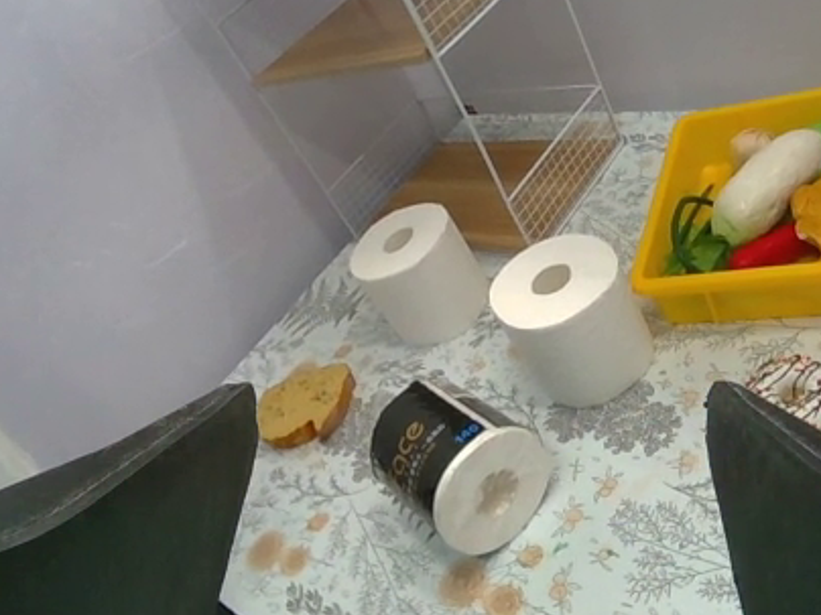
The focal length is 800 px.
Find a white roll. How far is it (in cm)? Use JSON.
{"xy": [570, 315], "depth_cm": 60.6}
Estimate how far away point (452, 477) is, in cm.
55.4
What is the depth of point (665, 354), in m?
0.673
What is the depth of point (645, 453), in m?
0.612
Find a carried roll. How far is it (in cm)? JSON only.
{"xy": [466, 467], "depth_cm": 55.8}
